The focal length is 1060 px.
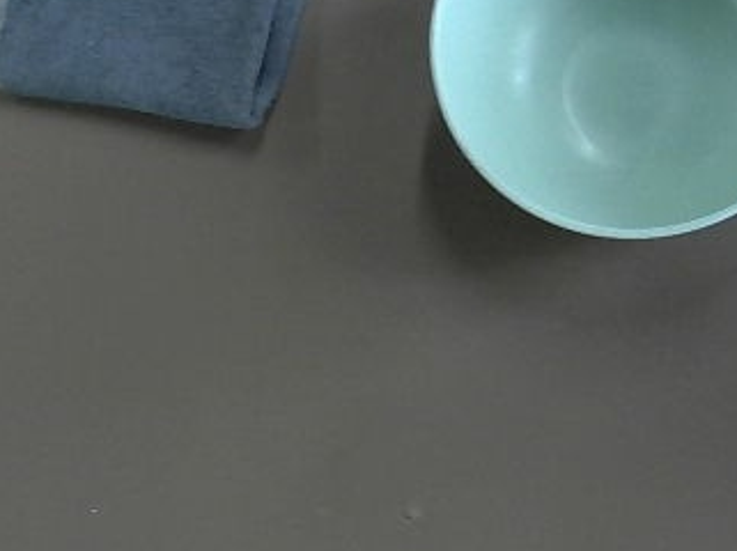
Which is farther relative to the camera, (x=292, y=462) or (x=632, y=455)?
(x=292, y=462)

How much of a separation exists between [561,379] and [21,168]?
242 millimetres

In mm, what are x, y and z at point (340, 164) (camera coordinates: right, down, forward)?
(-11, -44, 423)

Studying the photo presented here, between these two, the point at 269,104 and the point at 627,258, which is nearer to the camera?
the point at 627,258

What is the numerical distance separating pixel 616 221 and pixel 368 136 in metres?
0.115

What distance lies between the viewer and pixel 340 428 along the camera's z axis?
0.407 meters

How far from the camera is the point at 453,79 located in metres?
0.364

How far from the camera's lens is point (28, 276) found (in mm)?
451

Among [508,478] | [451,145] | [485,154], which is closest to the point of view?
[485,154]

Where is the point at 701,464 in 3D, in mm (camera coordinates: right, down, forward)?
(119, 68, 371)

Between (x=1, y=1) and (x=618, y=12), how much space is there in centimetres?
25.4

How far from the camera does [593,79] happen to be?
393 millimetres

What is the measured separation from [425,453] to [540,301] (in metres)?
0.072

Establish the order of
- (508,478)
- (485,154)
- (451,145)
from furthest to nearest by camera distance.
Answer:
1. (451,145)
2. (508,478)
3. (485,154)

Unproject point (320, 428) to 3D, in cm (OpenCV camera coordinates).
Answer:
(-1.9, 5.9, 41.0)

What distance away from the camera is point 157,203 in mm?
441

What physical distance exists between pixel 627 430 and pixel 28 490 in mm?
242

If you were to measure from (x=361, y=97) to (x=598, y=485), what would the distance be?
0.176 m

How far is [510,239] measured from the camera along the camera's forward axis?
401 mm

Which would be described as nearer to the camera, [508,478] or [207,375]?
[508,478]

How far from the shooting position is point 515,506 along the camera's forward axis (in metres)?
0.386

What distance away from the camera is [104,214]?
44.6cm

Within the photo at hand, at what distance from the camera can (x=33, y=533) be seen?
43.4 centimetres
